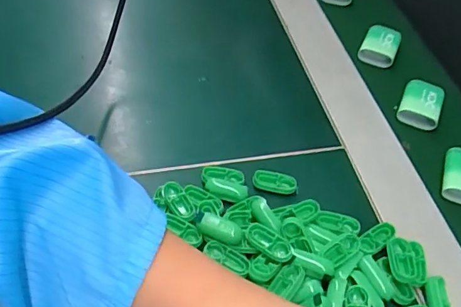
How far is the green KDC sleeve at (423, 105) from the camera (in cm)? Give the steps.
Opposite edges: (429, 83), (413, 127)
Real size ≈ 4.5 cm
Apparent size = √((429 - 413)² + (127 - 83)²) = 47 px
Focal length ≈ 450 px
Distance from the camera = focal length × real size / apparent size = 450 × 4.5 / 47 = 43.1 cm
